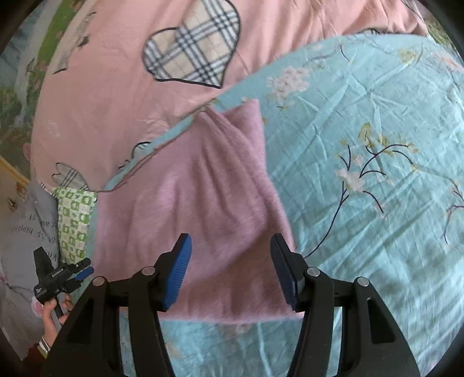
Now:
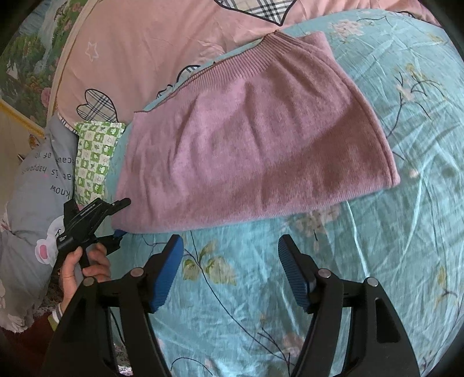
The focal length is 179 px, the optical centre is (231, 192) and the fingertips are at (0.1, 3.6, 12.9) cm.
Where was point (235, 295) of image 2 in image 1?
[184, 367]
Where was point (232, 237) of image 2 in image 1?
[176, 328]
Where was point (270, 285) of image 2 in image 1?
[205, 366]
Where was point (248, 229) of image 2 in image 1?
[185, 325]
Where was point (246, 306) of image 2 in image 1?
[192, 376]
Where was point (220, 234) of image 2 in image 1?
[168, 325]
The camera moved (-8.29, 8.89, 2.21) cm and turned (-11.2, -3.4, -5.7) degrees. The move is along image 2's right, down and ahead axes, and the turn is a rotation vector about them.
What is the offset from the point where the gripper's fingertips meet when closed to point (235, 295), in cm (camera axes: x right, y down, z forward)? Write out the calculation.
Same point in image 1: (184, 367)
Lens distortion: too large to triangulate
Estimated depth ≈ 17.7 cm
Right of the camera ≈ 0.5 cm
Down from the camera ≈ 11.5 cm
Offset = (right, down, depth) − fingertips = (0.5, 11.5, 17.7) − (0.1, 3.6, 12.9) = (0.4, 7.9, 4.8) cm
Is that point where the fingertips would close? no
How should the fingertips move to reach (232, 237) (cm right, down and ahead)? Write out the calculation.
Same point in image 1: (176, 328)
Lens distortion: too large to triangulate
Estimated depth ≈ 20.5 cm
Right of the camera = (x − centre x) × depth / focal length = (232 − 231) × 20.5 / 179 = 0.1 cm
Down from the camera = (y − centre y) × depth / focal length = (237 − 192) × 20.5 / 179 = 5.2 cm
Offset = (right, down, depth) − fingertips = (0.1, 5.2, 20.5) − (0.1, 3.6, 12.9) = (0.0, 1.6, 7.6) cm
Is that point where the fingertips would close? no
